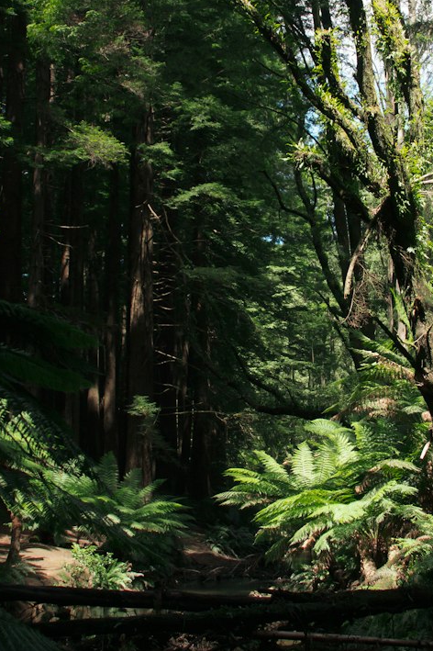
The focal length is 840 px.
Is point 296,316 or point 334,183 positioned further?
point 296,316

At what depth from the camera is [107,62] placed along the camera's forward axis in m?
14.1

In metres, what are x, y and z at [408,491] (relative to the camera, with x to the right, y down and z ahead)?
(1.74, 1.49, 7.69)

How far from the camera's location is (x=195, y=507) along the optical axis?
17591 millimetres

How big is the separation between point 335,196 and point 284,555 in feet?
12.5

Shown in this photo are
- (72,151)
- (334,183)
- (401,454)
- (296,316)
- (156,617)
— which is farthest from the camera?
(296,316)

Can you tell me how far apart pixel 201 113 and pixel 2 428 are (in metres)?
12.0

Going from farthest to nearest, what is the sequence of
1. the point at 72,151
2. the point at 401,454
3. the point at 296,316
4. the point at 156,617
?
the point at 296,316 > the point at 72,151 > the point at 401,454 > the point at 156,617

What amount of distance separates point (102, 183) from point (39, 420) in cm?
1864

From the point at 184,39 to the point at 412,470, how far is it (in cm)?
1070

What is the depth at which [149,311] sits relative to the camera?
48.4 feet

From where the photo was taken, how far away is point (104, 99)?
15.4 meters

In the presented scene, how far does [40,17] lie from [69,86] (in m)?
3.20

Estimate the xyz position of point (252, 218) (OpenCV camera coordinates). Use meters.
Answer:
(0.74, -2.17, 16.90)

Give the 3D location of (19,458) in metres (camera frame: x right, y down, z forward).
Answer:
(-0.82, 0.54, 3.61)

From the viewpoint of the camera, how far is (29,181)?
753 inches

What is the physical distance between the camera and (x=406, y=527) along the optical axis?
7.81m

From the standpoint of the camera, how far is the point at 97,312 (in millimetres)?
21852

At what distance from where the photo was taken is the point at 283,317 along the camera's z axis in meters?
17.8

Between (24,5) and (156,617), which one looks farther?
(24,5)

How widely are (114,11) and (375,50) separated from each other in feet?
26.4

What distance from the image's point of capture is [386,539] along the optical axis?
25.9 ft

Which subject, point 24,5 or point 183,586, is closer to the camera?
point 183,586
